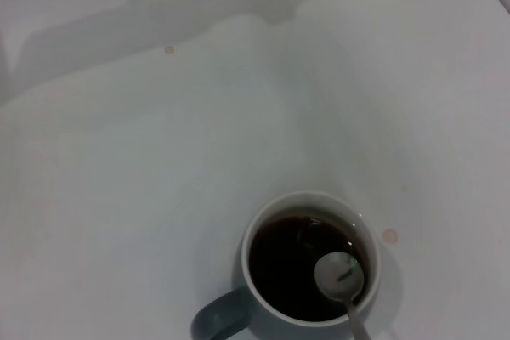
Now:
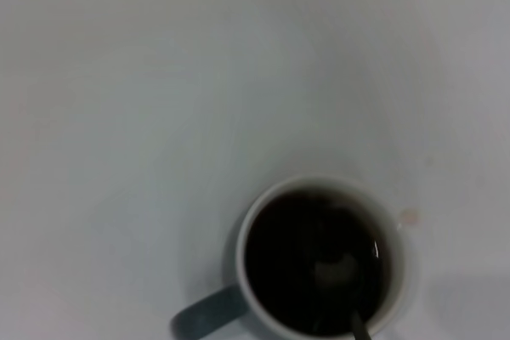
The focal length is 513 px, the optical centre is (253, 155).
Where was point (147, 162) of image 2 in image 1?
[166, 204]
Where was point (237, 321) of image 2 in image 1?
[248, 330]
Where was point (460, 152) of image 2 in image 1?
[428, 180]
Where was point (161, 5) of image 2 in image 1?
[174, 79]
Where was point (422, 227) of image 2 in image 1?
[402, 244]
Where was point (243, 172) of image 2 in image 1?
[247, 207]
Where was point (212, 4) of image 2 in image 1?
[215, 75]
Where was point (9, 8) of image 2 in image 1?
[51, 89]
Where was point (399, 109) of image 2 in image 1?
[374, 148]
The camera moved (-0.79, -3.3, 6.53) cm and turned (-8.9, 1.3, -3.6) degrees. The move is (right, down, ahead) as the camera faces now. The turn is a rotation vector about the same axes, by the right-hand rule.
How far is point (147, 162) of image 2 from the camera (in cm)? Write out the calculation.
In image 1: (166, 204)
Lens distortion: small
Without the rotation = (166, 204) rotated by (8.9, -1.3, 3.6) degrees = (154, 118)
Shift in y = 118 - 162 = -44 px
Pixels from centre = 118 - 155 = -37 px
Depth = (focal length * move down - pixels from centre * move ahead) / shift = (513 * (-3.3) - (-37) * 6.53) / (-44) = (-1692.9 - (-241.61)) / (-44) = -1451.29 / (-44) = 33.0 cm
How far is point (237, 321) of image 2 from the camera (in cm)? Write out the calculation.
In image 1: (248, 330)
Lens distortion: small
Without the rotation = (248, 330) rotated by (8.9, -1.3, 3.6) degrees = (229, 244)
Shift in y = 244 - 321 = -77 px
Pixels from centre = 244 - 155 = 89 px
Depth = (focal length * move down - pixels from centre * move ahead) / shift = (513 * (-3.3) - 89 * 6.53) / (-77) = (-1692.9 - 581.17) / (-77) = -2274.07 / (-77) = 29.5 cm
